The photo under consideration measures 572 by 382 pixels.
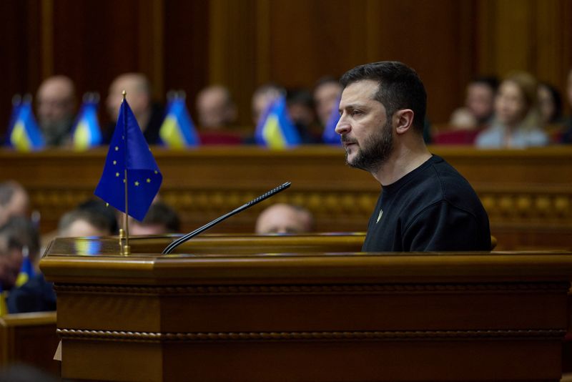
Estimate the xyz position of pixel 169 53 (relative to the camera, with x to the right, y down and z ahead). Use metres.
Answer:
(-1.21, -1.42, 21.81)

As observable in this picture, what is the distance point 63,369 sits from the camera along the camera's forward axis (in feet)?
14.7

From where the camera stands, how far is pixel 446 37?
65.7 feet

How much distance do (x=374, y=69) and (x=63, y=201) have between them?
10.0 metres

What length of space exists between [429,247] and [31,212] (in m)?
10.7

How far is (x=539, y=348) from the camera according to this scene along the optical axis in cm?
446

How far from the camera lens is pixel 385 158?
221 inches

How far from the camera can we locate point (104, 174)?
16.4ft

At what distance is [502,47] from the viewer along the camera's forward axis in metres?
19.4

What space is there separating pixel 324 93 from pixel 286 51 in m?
5.33

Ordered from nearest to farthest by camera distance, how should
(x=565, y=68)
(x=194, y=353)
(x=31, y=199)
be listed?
(x=194, y=353) < (x=31, y=199) < (x=565, y=68)

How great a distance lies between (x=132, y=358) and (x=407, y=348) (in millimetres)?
570

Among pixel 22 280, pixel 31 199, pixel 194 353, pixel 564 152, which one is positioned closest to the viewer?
pixel 194 353

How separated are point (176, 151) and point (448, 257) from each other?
10.5 m

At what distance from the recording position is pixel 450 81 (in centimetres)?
2009

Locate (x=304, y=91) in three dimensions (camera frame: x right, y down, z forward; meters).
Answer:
(0.15, -0.84, 17.83)

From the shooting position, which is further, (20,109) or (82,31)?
(82,31)

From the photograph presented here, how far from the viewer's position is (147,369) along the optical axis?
4309 mm

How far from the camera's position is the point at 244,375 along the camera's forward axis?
433cm

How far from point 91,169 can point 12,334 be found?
26.1ft

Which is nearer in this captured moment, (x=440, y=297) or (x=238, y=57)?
(x=440, y=297)

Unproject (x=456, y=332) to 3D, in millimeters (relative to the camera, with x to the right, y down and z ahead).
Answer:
(355, 296, 4402)
